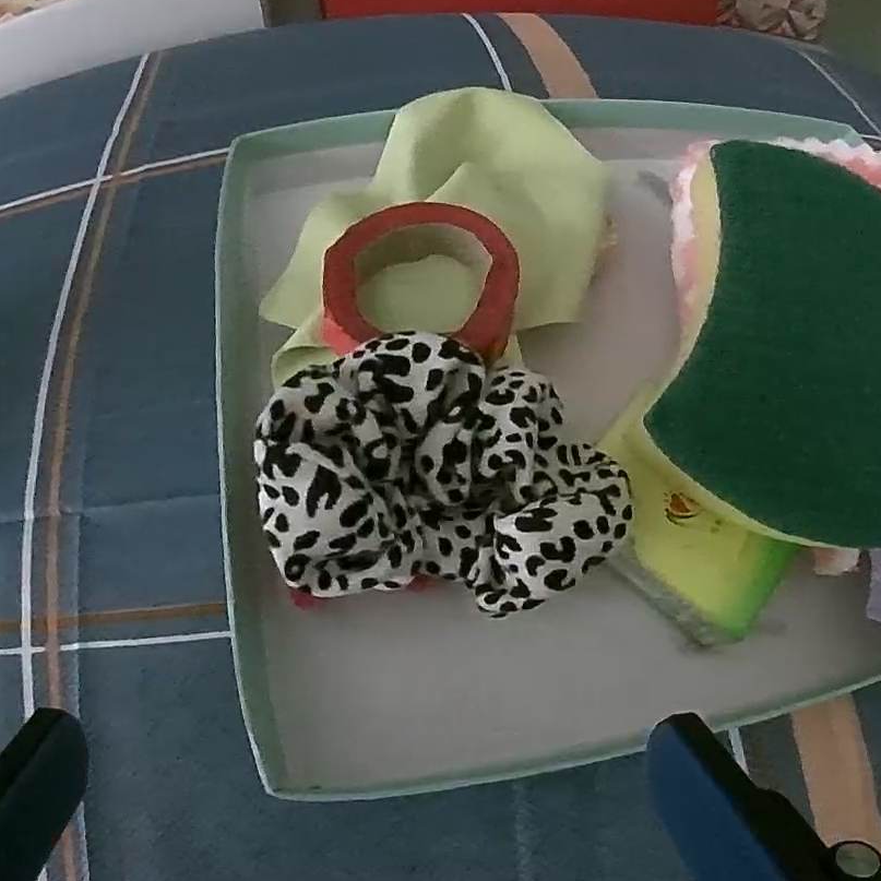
### Compared to the leopard scrunchie, does the green sponge lie to the left or the right in this wrist-camera image?
right

### How far should the tray at pixel (236, 444) move left/right, up/down and forward/back, in the camera's frame, to reach where the leopard scrunchie at pixel (437, 475) is? Use inches. Positive means right and up and forward.
[2.0, -0.4, -1.2]

### Assuming the green sponge stays put, should the leopard scrunchie be carried down or up in the picture to reach it?
up

### Based on the photo, is the leopard scrunchie narrow enough to grip with fingers that open to 5 in?
Yes.

